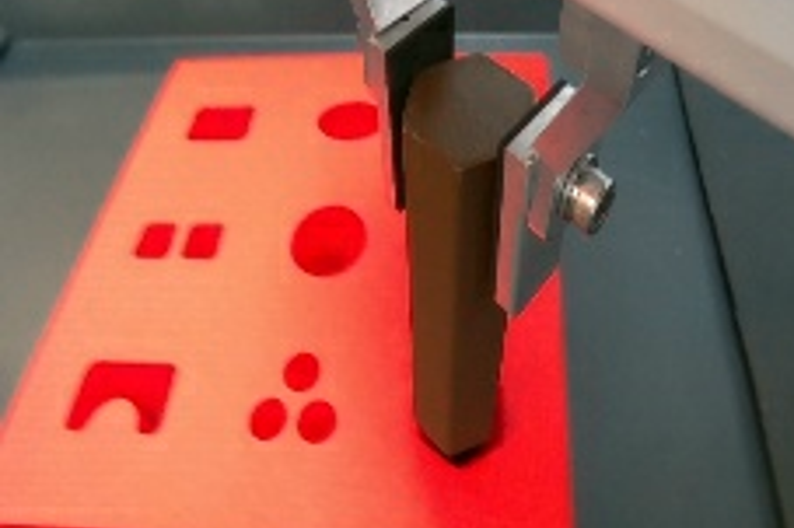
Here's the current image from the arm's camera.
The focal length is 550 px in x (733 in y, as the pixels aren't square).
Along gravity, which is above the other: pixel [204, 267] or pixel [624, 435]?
Pixel [204, 267]

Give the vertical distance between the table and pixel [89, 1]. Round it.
1 in

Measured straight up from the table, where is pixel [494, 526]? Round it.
2 in

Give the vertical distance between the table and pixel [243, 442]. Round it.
2 in

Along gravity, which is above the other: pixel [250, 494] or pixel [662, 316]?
Pixel [250, 494]

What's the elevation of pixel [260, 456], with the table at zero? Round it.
2 in

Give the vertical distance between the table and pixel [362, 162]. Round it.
2 in

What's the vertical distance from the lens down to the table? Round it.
9 in

